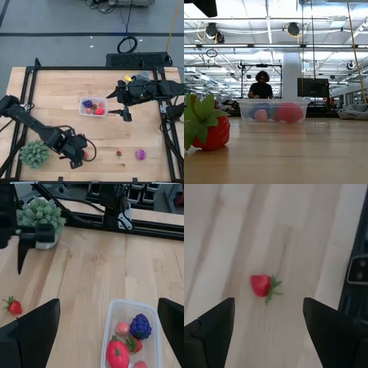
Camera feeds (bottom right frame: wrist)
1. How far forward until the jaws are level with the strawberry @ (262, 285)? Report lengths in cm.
10.9
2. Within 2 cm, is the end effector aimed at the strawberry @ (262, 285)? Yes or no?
no
